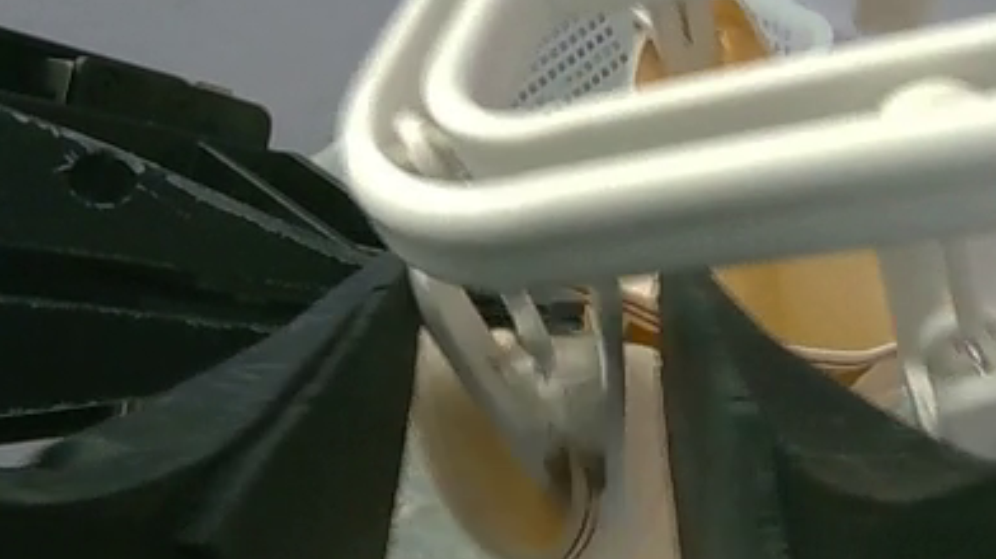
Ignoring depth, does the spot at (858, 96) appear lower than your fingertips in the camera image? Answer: No.
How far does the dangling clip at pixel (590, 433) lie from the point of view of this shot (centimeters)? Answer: Around 15.5 centimeters.
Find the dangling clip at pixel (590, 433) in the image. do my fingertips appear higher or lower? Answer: In the image, the fingertips appear higher than the dangling clip at pixel (590, 433).
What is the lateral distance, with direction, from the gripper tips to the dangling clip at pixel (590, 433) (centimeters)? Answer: Should be 0.8 centimeters to the right.
